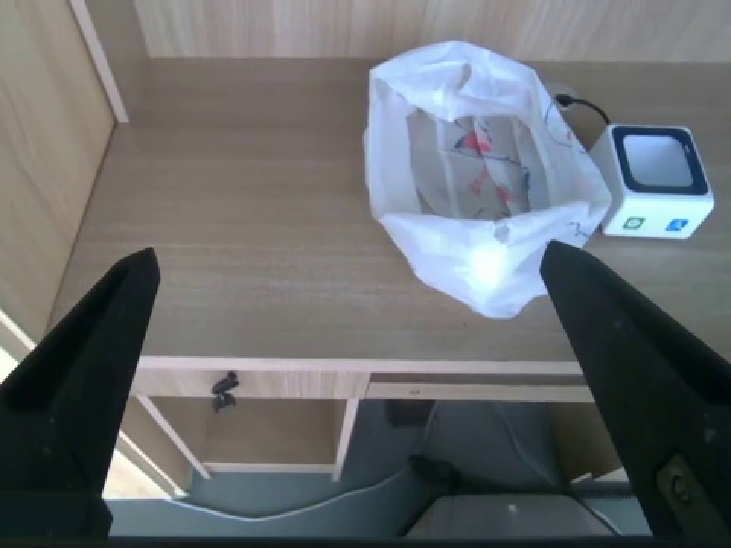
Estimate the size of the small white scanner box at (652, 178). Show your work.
True size ≈ 12.1 cm
Edge pixels: (652, 127), (652, 236)
Size in the image = 236 - 127 = 109 px
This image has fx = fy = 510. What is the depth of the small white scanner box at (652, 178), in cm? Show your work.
Distance from the camera = focal length × true size / size in the image = 510 × 12.1 / 109 = 56.6 cm
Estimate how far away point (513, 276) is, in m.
0.45
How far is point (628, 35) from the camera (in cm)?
68.5
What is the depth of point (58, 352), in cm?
9.2
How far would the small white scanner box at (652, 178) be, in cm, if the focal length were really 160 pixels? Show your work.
Distance from the camera = focal length × true size / size in the image = 160 × 12.1 / 109 = 17.8 cm
